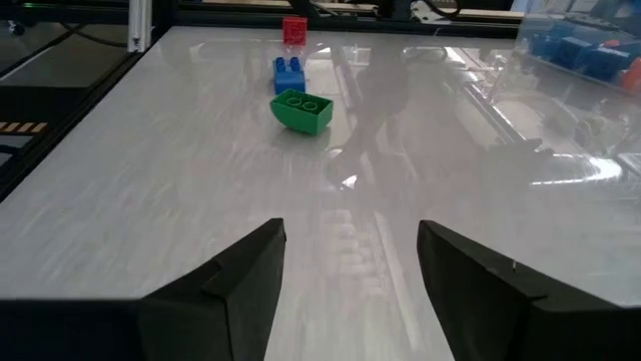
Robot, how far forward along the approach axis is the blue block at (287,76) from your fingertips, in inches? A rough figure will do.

10

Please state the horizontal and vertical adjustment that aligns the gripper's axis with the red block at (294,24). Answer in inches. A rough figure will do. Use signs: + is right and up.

(-2, 4)

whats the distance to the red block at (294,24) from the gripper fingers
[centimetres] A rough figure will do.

41

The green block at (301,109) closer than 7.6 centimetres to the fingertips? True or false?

False.

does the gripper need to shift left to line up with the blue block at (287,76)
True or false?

True.

